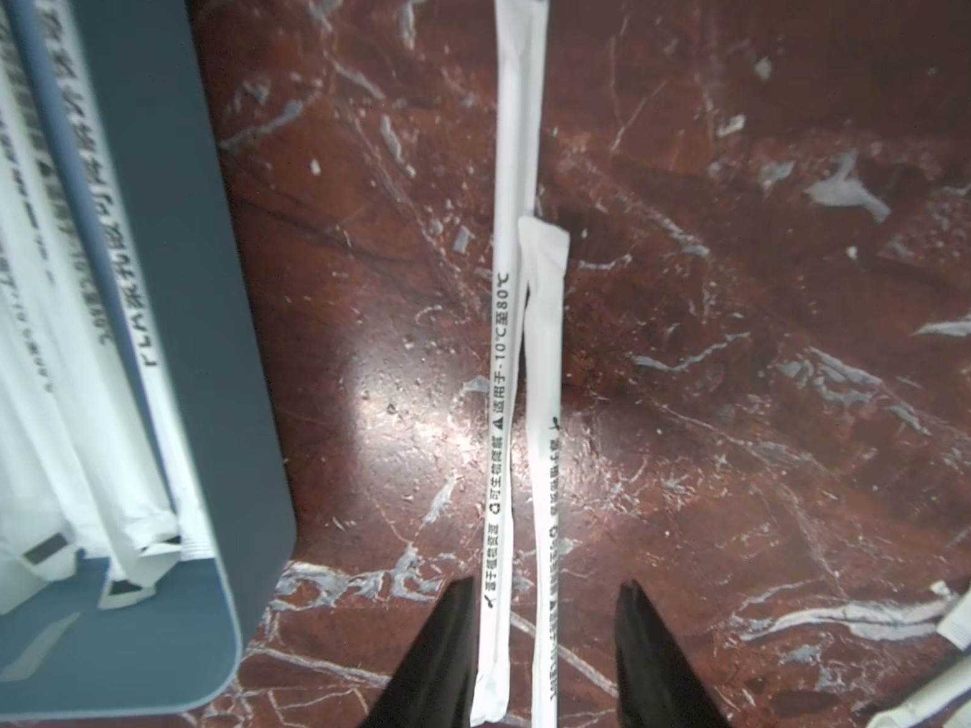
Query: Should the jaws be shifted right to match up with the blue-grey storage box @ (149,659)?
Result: No.
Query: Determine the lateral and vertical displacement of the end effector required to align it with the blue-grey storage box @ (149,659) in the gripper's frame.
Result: Left 0.117 m, down 0.040 m.
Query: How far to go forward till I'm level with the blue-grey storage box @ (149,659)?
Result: About 0.010 m.
